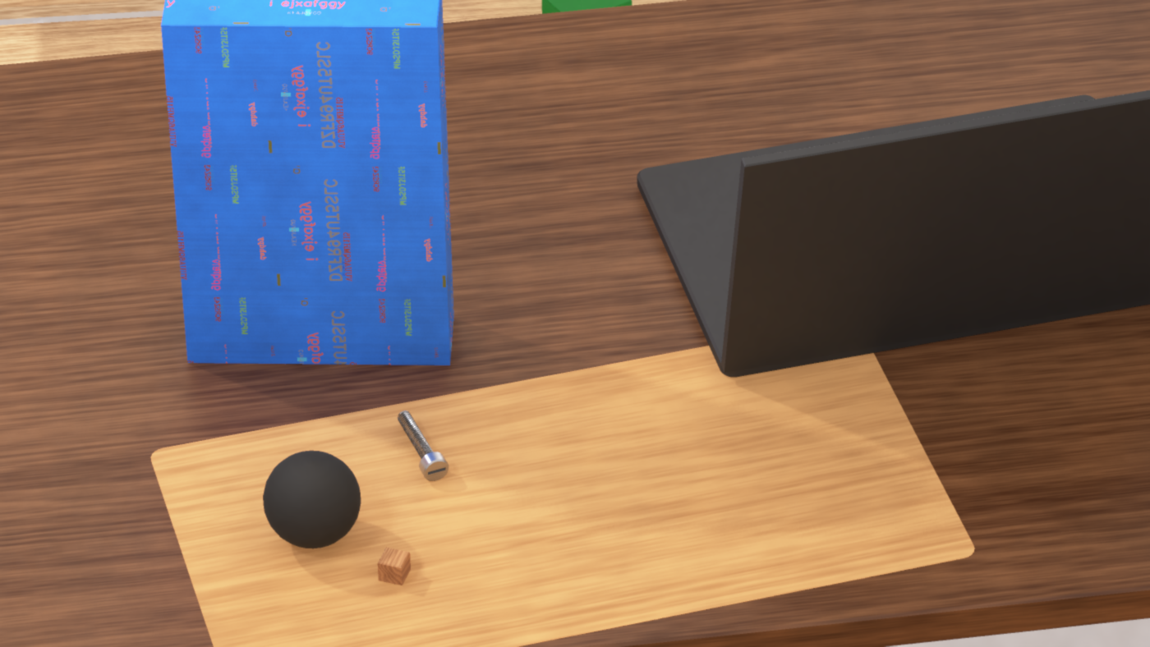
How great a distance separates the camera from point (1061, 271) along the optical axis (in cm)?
363.3

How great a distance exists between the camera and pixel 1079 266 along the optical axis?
3.634m

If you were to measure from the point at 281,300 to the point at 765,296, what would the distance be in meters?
0.344

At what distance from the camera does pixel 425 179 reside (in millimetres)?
3544

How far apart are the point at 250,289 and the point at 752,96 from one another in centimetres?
48.7

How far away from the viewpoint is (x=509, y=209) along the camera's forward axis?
149.21 inches

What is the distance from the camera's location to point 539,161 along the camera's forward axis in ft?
12.586

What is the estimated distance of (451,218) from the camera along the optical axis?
3.782 metres

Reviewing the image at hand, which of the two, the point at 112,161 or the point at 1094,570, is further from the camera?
the point at 112,161

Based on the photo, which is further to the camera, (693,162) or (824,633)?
(693,162)

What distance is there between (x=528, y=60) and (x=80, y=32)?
115.6cm

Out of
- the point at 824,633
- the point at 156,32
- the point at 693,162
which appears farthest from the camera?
the point at 156,32

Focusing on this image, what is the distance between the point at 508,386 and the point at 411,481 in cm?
12.3

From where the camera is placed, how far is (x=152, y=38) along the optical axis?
499.2cm

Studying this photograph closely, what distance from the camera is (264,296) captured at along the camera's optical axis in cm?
361.3

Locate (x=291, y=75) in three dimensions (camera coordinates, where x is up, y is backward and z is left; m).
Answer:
(0.170, -3.492, 0.194)

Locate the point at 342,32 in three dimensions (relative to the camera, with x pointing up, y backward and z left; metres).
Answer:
(0.197, -3.468, 0.157)
